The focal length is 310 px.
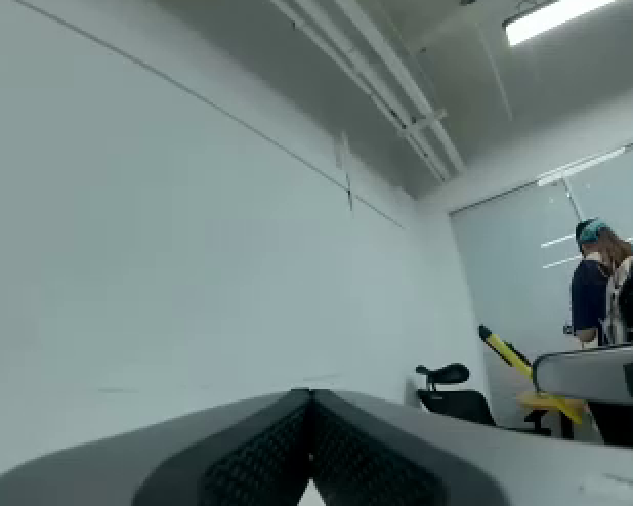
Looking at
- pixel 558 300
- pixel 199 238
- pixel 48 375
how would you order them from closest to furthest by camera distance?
pixel 48 375
pixel 199 238
pixel 558 300

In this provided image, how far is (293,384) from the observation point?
106.7 cm

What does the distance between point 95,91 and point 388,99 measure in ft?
5.389

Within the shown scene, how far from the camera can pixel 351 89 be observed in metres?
2.405

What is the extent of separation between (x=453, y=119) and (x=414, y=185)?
2.612 feet

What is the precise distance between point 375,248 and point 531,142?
1885mm

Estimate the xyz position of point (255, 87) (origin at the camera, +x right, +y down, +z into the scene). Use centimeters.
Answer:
(-30.2, -83.1, 141.4)

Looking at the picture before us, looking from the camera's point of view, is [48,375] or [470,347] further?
[470,347]

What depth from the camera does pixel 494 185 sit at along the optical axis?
8.249ft

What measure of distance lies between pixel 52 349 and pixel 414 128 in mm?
2290

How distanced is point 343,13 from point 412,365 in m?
2.046

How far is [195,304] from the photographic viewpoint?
34.07 inches

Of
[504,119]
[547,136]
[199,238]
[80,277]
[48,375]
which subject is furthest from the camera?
[504,119]

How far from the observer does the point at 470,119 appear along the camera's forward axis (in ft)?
9.030

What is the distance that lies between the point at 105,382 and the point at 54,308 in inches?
8.22

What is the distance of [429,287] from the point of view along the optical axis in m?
2.494

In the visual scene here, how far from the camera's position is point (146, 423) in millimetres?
649

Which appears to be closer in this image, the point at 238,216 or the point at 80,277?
the point at 80,277

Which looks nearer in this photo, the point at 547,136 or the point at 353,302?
the point at 353,302

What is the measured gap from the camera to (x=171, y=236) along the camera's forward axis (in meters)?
0.858

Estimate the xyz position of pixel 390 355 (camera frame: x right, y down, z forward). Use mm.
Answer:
(414, 574, 1664)

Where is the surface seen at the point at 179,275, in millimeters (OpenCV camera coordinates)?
(-397, 66, 847)

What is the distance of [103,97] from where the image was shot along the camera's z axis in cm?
77.2
